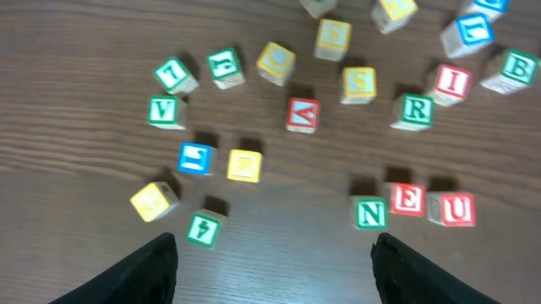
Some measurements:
Taking error as where the robot ended minus where it should be, in image x increasing rightward: if it should be at the yellow block at <245, 160> but ended at the cube at <451, 207>, is the error negative or positive?
Positive
Hauling the yellow block at <245, 160> over to the cube at <451, 207>, which side of the yellow block at <245, 160> is the leading side, left or right?
Right
